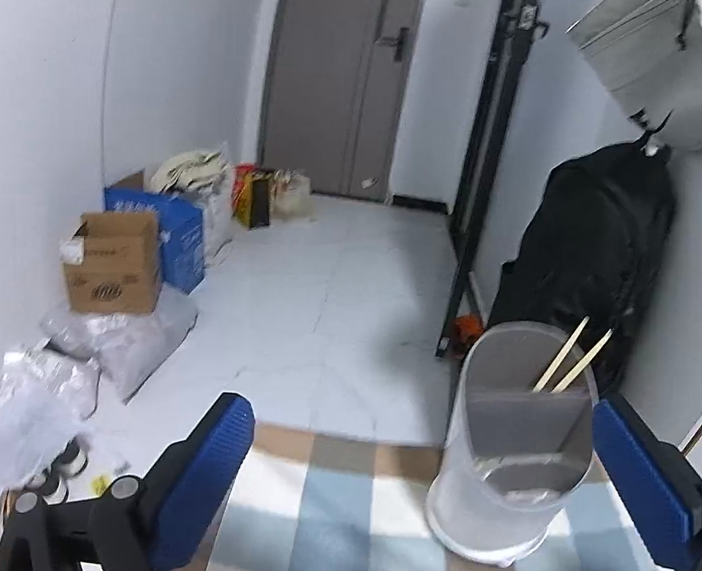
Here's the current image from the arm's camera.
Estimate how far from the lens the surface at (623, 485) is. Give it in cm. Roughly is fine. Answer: Approx. 7 centimeters.
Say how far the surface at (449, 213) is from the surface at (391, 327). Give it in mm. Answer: Approx. 1350 millimeters.
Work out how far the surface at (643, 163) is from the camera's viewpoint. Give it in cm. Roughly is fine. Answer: Approx. 43 centimeters.
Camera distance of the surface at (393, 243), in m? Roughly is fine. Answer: Approx. 1.98 meters.
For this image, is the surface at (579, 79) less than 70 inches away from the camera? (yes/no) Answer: Yes.
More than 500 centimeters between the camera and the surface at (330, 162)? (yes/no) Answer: No.
